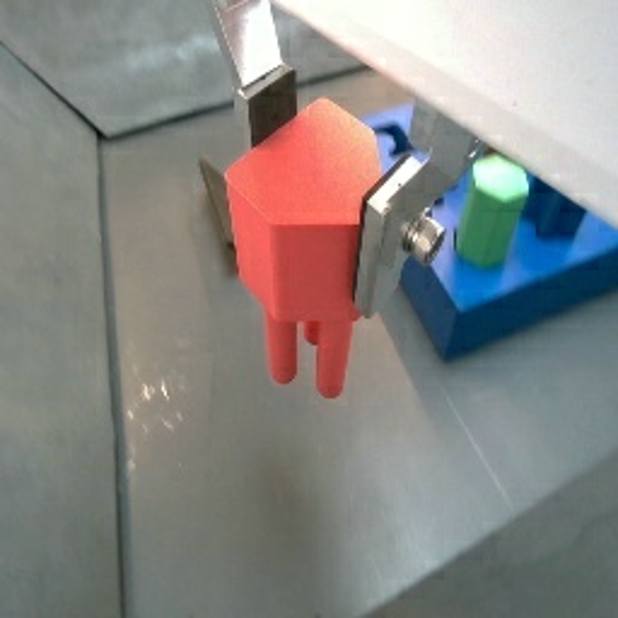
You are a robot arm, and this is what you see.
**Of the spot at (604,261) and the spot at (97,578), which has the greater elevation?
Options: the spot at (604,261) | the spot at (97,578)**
the spot at (604,261)

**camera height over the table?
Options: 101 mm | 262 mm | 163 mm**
262 mm

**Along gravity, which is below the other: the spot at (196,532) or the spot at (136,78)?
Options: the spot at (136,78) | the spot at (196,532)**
the spot at (196,532)

